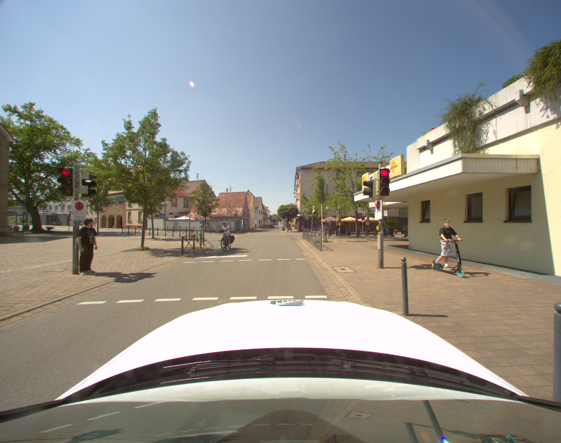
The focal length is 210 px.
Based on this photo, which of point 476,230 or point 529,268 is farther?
point 476,230

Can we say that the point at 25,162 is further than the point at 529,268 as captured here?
Yes

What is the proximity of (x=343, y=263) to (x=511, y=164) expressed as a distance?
5260mm

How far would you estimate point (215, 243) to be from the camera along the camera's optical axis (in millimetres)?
17580

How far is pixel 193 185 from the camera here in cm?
4921

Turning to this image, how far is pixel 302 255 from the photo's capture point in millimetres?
9331

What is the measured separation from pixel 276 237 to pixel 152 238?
40.8ft

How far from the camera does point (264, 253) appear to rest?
34.0ft

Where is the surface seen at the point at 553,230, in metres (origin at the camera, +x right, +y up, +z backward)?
(6.74, -0.26, -5.26)

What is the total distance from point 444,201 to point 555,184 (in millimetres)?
3353

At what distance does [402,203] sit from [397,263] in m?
8.80

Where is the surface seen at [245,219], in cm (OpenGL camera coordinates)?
(-775, 18, -4157)

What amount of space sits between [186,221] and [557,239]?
38.7 m

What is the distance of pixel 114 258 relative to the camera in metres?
9.16

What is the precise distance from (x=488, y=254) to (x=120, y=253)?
613 inches

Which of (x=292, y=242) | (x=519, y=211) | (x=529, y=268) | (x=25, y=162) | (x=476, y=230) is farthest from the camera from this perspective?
(x=25, y=162)

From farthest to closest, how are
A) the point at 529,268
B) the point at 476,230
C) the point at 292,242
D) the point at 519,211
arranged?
the point at 292,242, the point at 476,230, the point at 519,211, the point at 529,268

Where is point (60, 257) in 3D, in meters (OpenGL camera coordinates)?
(-9.85, -1.63, -9.25)

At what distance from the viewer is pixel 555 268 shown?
520 centimetres

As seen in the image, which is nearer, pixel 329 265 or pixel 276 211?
pixel 329 265

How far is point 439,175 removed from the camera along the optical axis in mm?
6245

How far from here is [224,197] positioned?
4163cm

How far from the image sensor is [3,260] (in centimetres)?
839
